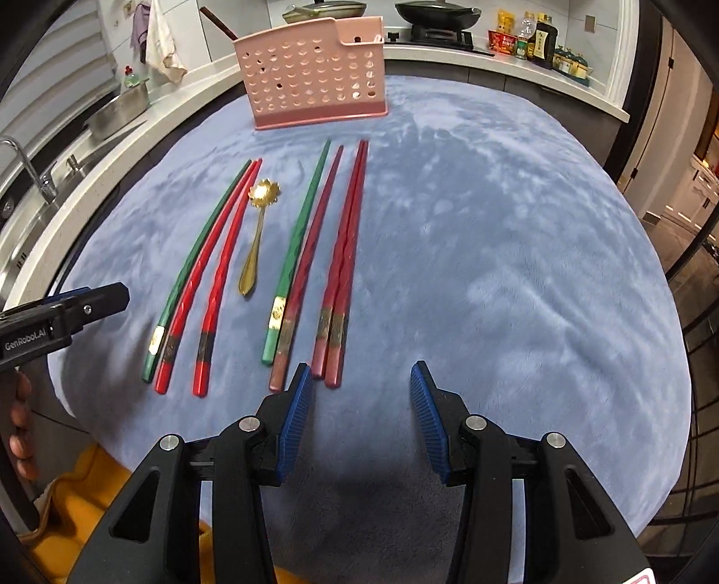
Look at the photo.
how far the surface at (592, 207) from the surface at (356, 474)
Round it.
29 cm
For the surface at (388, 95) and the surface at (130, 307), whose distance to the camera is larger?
the surface at (388, 95)
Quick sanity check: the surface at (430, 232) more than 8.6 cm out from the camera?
yes
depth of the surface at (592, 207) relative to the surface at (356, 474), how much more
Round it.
8 cm
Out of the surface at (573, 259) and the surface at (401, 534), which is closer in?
the surface at (401, 534)
